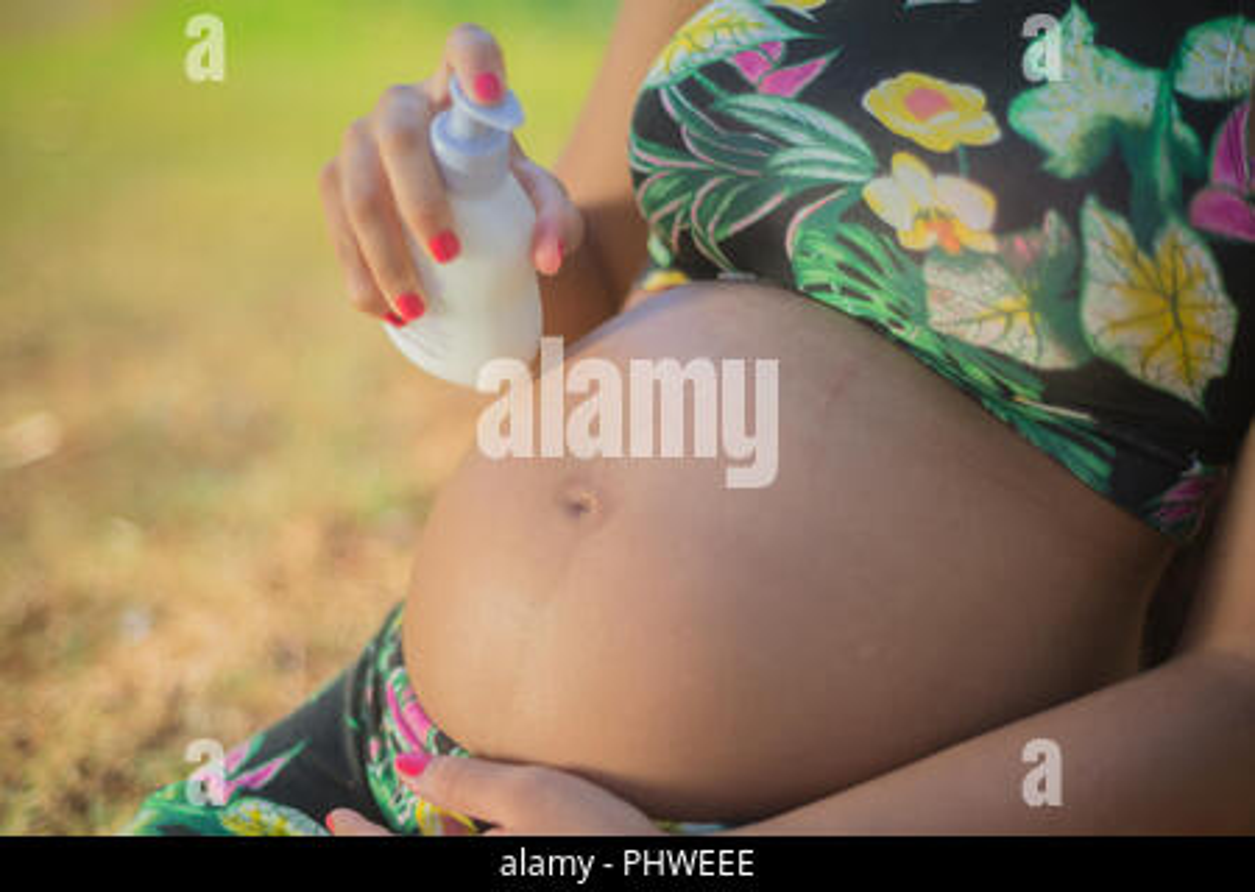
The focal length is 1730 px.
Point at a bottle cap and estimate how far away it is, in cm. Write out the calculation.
Position in the image: (475, 140)
Edge pixels: (464, 193), (483, 107)
Span in pixels = sqrt((483 - 464)^2 + (193 - 107)^2) = 88 px
True span ≈ 4.0 cm
Distance = focal length * true span / span in pixels = 1730 * 4.0 / 88 = 78.6 cm
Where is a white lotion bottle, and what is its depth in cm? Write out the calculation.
Position in the image: (489, 252)
Edge pixels: (469, 386), (486, 107)
Span in pixels = sqrt((486 - 469)^2 + (386 - 107)^2) = 280 px
True span ≈ 13.0 cm
Distance = focal length * true span / span in pixels = 1730 * 13.0 / 280 = 80.3 cm
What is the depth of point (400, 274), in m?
0.80
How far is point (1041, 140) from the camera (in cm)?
77.4
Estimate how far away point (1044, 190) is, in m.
0.77
